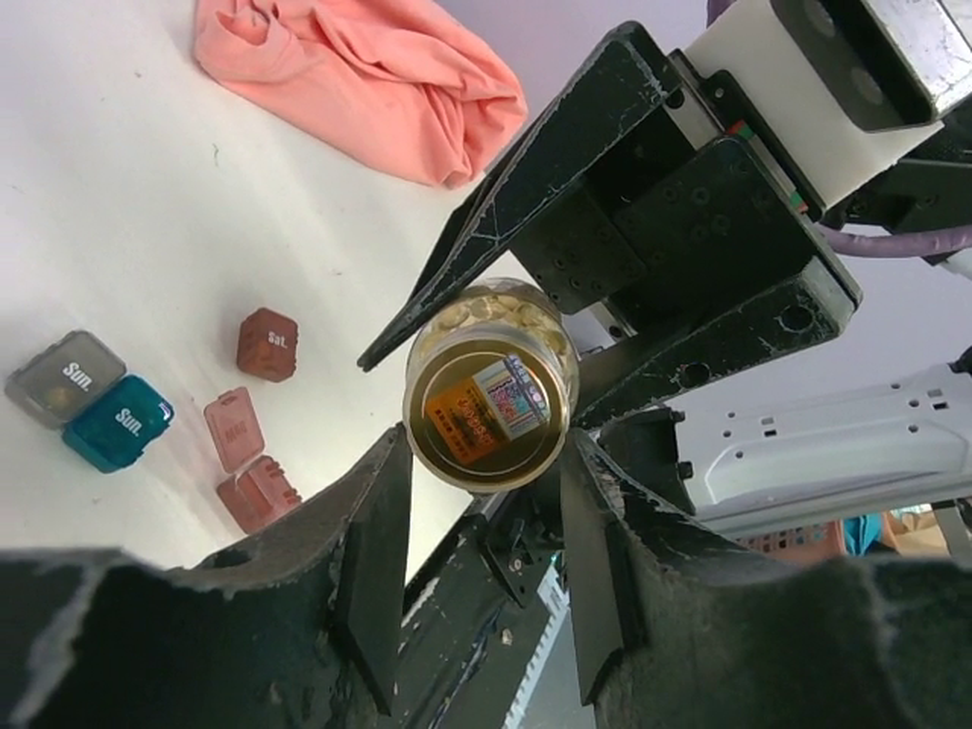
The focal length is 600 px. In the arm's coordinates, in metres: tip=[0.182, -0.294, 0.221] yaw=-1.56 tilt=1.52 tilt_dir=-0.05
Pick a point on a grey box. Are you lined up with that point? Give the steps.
Grey box: pixel (76, 371)
Spot straight below the gripper: (111, 583)
Error right in the image ≈ -0.051 m
Error up in the image ≈ 0.075 m
Image right, in the arm's axes = (cos(yaw), sin(yaw)) = (cos(-1.56), sin(-1.56)) = (0.011, -1.000)
Image up, in the arm's axes = (-sin(yaw), cos(yaw)) = (1.000, 0.011)
Move = error right × image right + error up × image up = -0.051 × (0.011, -1.000) + 0.075 × (1.000, 0.011) = (0.074, 0.052) m
Goal = tip + move = (0.182, -0.294) + (0.074, 0.052) = (0.256, -0.242) m
Distance to move = √(0.074² + 0.052²) = 0.090 m
Lined up (within 0.02 m)? 0.090 ≥ 0.02, so no
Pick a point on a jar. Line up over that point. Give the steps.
Jar: pixel (494, 365)
Spot straight below the gripper: (111, 583)
Error right in the image ≈ -0.016 m (as if seen from straight overhead; perspective puts the point's pixel right of the landing spot)
Error up in the image ≈ 0.007 m
Image right, in the arm's axes = (cos(yaw), sin(yaw)) = (cos(-1.56), sin(-1.56)) = (0.011, -1.000)
Image up, in the arm's axes = (-sin(yaw), cos(yaw)) = (1.000, 0.011)
Move = error right × image right + error up × image up = -0.016 × (0.011, -1.000) + 0.007 × (1.000, 0.011) = (0.007, 0.016) m
Goal = tip + move = (0.182, -0.294) + (0.007, 0.016) = (0.189, -0.278) m
Distance to move = √(0.007² + 0.016²) = 0.017 m
Lined up before the move (within 0.02 m)? 0.017 < 0.02, so yes
